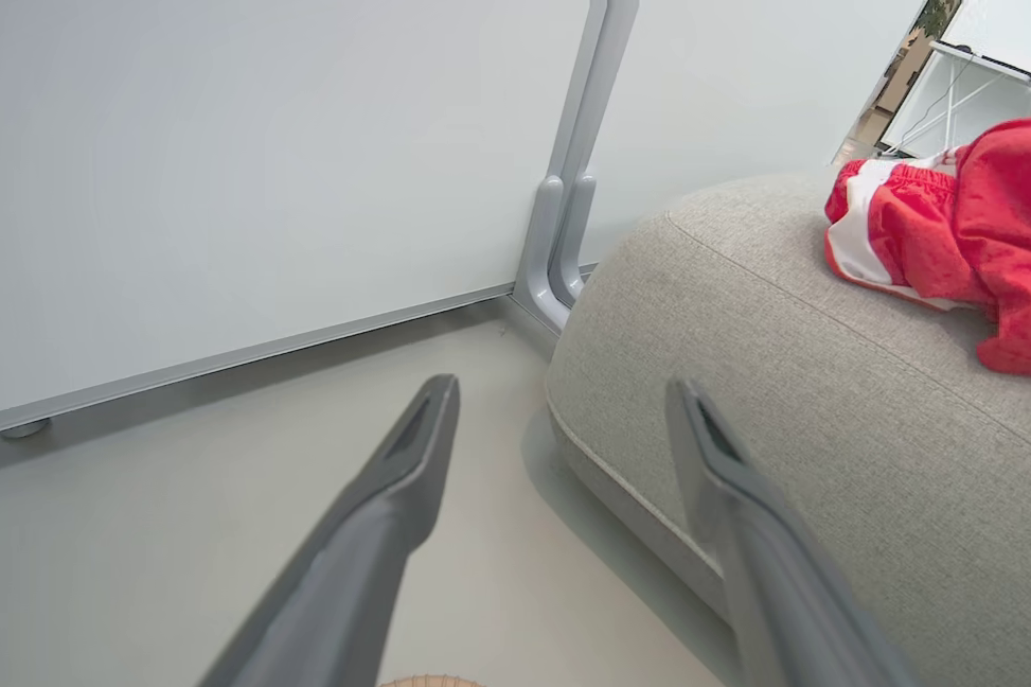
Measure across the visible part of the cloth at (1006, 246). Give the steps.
Real span ≈ 15.5 cm
Endpoints: (1002, 371), (1012, 121)
Apparent span = √((1012 - 1002)² + (371 - 121)²) = 250 px
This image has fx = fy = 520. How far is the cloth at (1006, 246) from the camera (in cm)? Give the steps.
Depth = focal length × real span / apparent span = 520 × 15.5 / 250 = 32.2 cm
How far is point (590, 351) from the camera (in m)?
0.455
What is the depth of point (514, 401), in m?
0.681
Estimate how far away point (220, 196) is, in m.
0.412
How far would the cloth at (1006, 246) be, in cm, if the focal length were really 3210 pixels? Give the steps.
Depth = focal length × real span / apparent span = 3210 × 15.5 / 250 = 199.0 cm
